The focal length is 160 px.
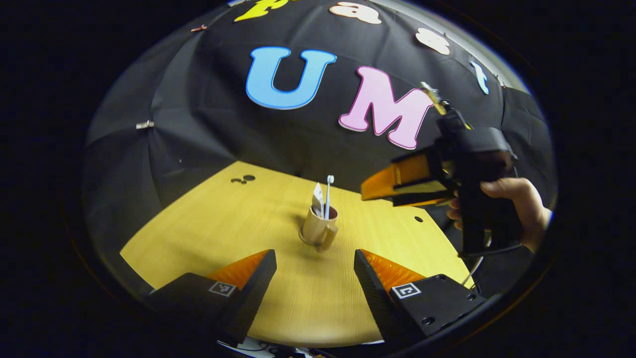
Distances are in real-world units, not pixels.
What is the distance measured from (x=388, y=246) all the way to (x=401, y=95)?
2.107ft

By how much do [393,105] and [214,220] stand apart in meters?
0.757

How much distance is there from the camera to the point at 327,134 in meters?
0.602

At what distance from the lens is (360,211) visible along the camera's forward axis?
0.621 metres

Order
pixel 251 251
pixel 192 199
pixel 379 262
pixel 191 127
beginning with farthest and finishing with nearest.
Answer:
pixel 191 127 → pixel 192 199 → pixel 251 251 → pixel 379 262

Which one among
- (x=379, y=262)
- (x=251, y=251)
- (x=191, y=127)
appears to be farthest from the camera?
(x=191, y=127)

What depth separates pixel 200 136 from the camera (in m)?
0.545

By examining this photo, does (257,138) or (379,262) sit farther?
(257,138)

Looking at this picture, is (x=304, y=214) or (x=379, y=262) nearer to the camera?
(x=379, y=262)

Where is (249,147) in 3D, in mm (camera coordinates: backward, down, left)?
(-655, -176, 315)

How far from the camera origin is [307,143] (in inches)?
24.88

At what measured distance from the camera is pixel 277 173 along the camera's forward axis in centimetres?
72.5

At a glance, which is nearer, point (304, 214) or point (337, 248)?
point (337, 248)

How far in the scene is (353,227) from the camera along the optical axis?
0.517 metres

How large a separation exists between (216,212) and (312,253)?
0.304m

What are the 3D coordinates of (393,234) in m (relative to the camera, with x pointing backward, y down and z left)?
(-0.526, 0.224, -0.281)

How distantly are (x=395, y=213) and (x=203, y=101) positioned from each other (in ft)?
3.499

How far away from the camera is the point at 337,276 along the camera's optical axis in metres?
0.318

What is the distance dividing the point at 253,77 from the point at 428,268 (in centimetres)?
102.3

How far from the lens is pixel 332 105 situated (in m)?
0.534

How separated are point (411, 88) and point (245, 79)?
0.669 m

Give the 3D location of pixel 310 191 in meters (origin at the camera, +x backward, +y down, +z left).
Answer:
(-0.674, 0.043, 0.034)

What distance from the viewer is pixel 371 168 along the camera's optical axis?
2.187ft
